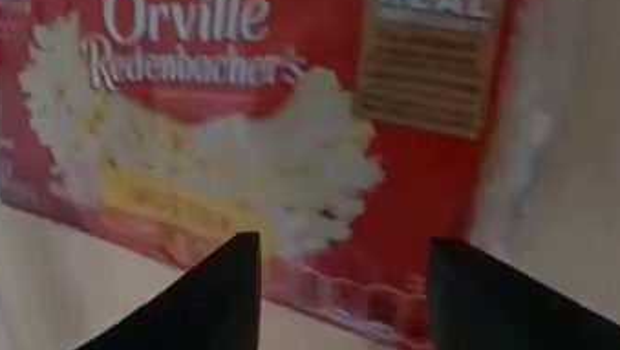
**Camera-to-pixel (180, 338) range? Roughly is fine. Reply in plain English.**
The estimated depth of pixel (180, 338) from the camera is 67 millimetres.

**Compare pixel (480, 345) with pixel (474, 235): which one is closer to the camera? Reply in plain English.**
Out of pixel (480, 345) and pixel (474, 235), closest to the camera is pixel (480, 345).

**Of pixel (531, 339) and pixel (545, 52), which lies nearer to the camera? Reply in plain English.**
Of pixel (531, 339) and pixel (545, 52), the shallower in depth is pixel (531, 339).

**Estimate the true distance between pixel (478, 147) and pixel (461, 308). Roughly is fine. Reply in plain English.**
The distance separating pixel (478, 147) and pixel (461, 308) is roughly 58 millimetres.

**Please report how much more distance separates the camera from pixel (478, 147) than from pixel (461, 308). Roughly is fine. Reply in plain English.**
From the viewpoint, pixel (478, 147) is farther than pixel (461, 308) by approximately 50 millimetres.

